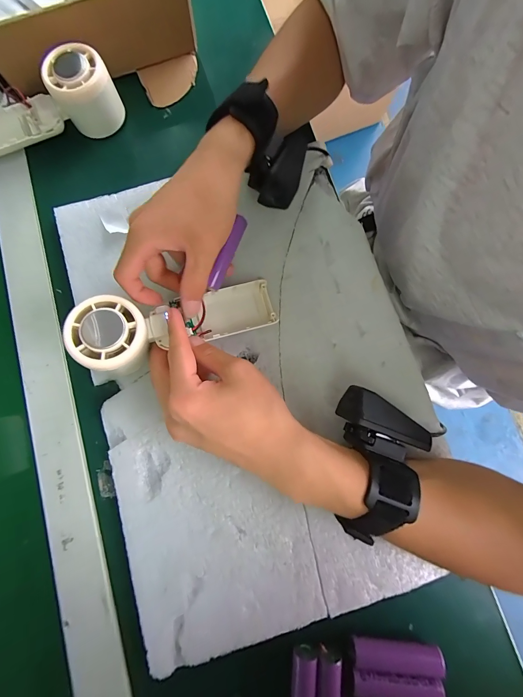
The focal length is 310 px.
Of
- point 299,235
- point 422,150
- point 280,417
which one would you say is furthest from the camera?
point 299,235

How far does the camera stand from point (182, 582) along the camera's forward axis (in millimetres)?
254

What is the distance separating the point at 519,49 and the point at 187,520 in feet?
1.199

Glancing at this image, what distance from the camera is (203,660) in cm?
25.1

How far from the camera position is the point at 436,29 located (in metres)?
0.198

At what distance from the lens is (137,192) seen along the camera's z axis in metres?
0.284

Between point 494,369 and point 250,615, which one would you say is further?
point 494,369

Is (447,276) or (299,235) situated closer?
(447,276)

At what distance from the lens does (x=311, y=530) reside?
26.5 cm

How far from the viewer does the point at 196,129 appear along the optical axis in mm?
314

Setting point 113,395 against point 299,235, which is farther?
point 299,235

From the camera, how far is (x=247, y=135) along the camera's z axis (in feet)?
0.702

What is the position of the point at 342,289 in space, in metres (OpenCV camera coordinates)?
(0.075, -0.058, 0.288)

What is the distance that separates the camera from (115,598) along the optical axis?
259 millimetres

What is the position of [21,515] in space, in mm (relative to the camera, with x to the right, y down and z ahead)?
(-417, 283, 533)

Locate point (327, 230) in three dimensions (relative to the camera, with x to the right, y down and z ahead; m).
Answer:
(0.063, -0.118, 0.293)

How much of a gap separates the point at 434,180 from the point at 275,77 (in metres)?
0.160

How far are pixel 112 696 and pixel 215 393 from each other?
256 mm

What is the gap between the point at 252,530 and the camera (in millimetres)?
263

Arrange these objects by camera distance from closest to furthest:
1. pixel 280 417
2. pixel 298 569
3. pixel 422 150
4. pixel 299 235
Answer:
1. pixel 280 417
2. pixel 422 150
3. pixel 298 569
4. pixel 299 235

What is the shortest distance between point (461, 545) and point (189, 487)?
0.649 ft

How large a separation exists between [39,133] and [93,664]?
46.4 cm

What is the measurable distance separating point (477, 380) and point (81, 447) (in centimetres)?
38.1
